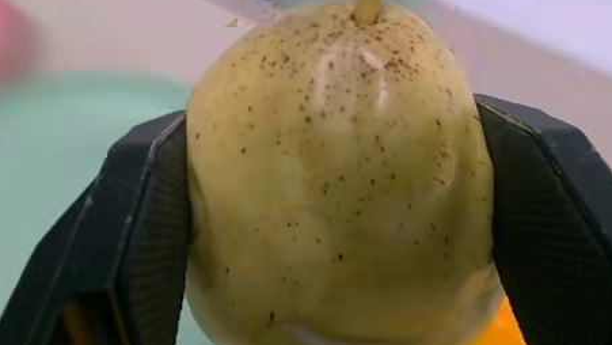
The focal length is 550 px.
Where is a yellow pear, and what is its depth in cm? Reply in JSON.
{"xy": [342, 189], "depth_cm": 7.4}
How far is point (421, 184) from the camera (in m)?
0.076
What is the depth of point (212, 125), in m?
0.084
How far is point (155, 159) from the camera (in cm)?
7.6
